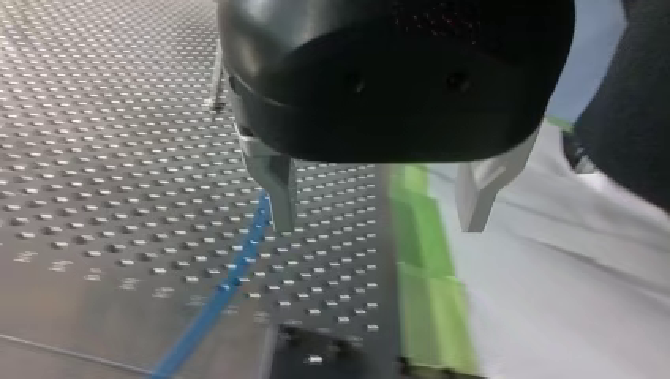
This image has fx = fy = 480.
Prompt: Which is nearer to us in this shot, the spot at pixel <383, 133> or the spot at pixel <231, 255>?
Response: the spot at pixel <383, 133>

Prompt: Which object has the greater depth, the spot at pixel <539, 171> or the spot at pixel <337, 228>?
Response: the spot at pixel <539, 171>

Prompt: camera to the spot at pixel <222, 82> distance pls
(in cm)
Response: 50.3cm

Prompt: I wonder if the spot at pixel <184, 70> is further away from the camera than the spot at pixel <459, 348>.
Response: yes

